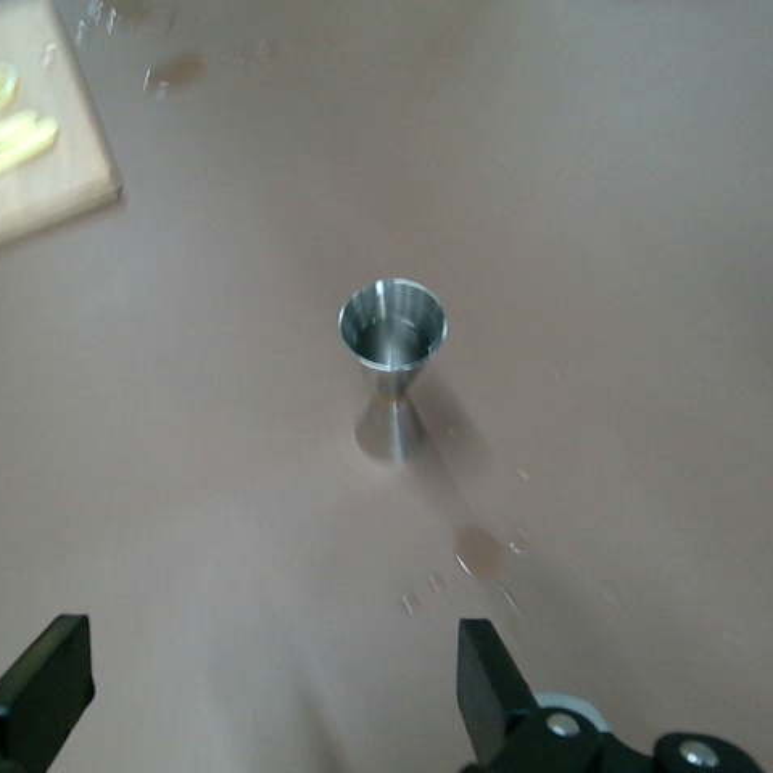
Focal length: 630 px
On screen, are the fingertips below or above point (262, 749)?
above
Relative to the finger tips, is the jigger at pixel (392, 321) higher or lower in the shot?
higher
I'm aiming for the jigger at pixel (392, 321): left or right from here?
right
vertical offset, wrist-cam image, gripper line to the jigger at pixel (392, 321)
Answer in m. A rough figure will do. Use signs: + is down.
-0.08
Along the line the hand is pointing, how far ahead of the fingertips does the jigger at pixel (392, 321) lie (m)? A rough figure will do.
0.17
